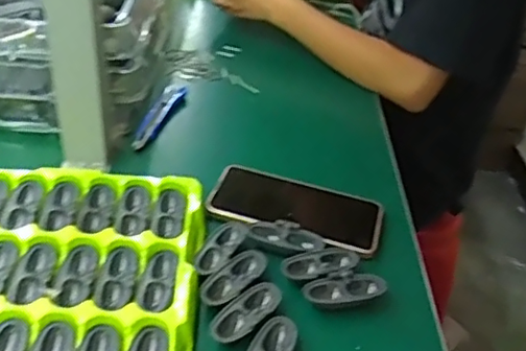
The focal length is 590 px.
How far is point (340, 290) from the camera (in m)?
0.474
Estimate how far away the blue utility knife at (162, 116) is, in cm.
66.7
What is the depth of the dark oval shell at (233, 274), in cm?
47.3
